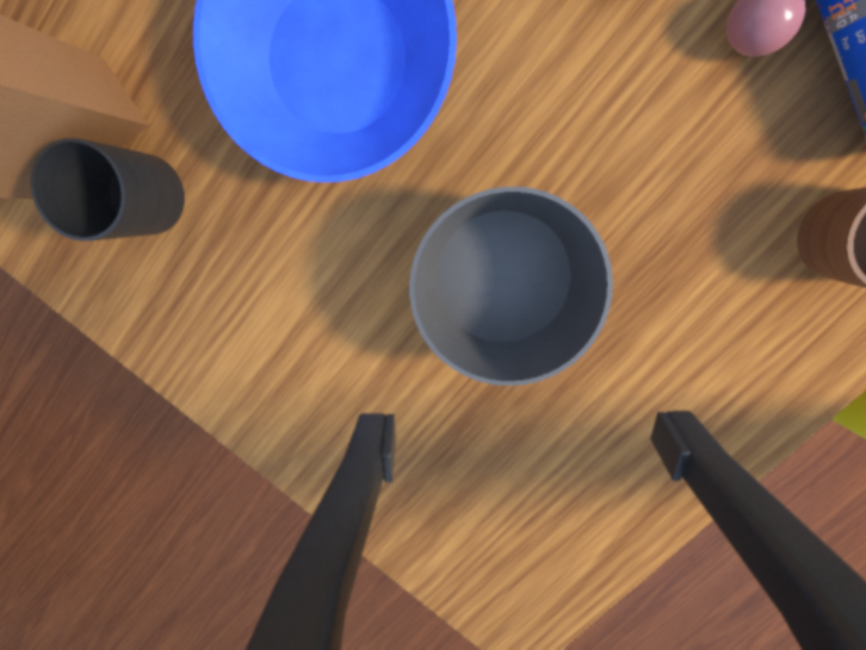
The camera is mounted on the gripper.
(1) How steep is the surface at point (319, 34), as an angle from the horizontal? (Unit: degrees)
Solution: approx. 0 deg
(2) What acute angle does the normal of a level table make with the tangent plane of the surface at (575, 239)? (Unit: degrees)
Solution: approx. 12 deg
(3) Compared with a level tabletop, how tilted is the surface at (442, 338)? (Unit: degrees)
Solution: approx. 82 deg
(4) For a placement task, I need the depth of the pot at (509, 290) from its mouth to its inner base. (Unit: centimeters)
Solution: approx. 6.0 centimeters
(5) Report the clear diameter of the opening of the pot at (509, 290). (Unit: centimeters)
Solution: approx. 11.7 centimeters
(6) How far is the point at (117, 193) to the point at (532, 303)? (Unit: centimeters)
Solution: approx. 32.7 centimeters
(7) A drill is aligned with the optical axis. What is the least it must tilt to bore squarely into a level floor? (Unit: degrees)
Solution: approx. 13 deg
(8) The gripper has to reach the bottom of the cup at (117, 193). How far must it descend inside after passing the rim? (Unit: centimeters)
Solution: approx. 6.7 centimeters
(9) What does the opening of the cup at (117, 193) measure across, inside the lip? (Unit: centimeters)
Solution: approx. 5.9 centimeters
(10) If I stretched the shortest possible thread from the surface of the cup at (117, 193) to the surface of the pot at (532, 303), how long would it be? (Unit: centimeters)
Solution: approx. 18.6 centimeters
